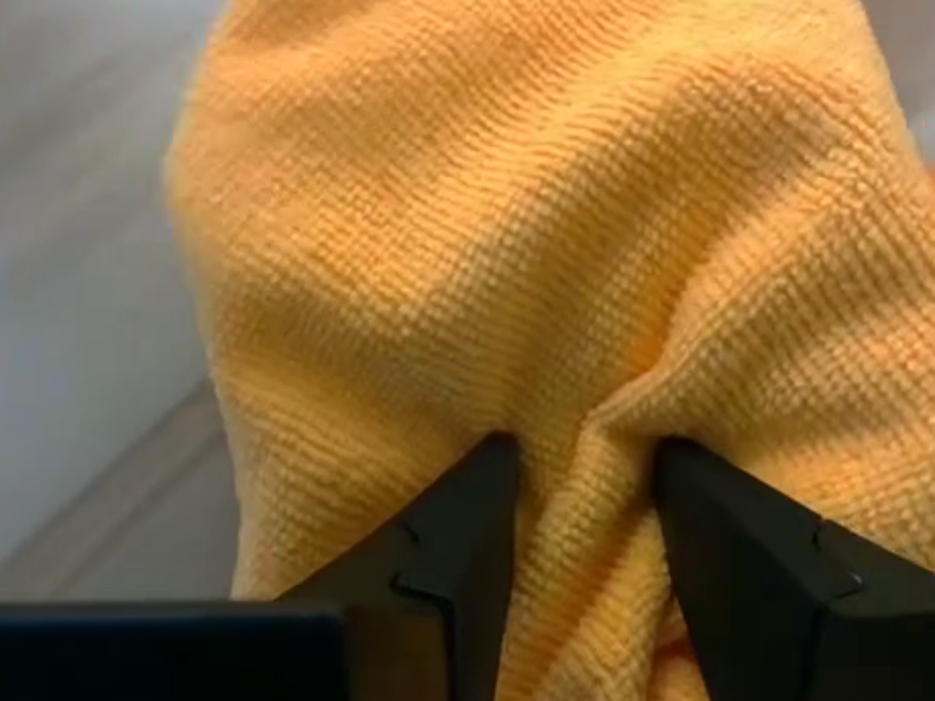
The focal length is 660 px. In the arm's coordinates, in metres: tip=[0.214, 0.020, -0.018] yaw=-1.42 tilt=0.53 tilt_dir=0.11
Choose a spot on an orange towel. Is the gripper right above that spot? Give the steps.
Orange towel: at (581, 441)
Spot straight below the gripper: (597, 469)
Gap right in the picture ≈ -0.003 m
Gap up in the picture ≈ 0.005 m
Picture right, in the arm's axes = (cos(yaw), sin(yaw)) = (cos(-1.42), sin(-1.42)) = (0.150, -0.989)
Picture up, in the arm's axes = (-sin(yaw), cos(yaw)) = (0.989, 0.150)
Move = gap right * picture right + gap up * picture up = -0.003 * (0.150, -0.989) + 0.005 * (0.989, 0.150) = (0.004, 0.004) m
New position = tip + move = (0.214, 0.020) + (0.004, 0.004) = (0.218, 0.024) m
Length of the move = sqrt(0.004^2 + 0.004^2) = 0.006 m
Lined up (within 0.02 m)? 0.006 < 0.02, so yes
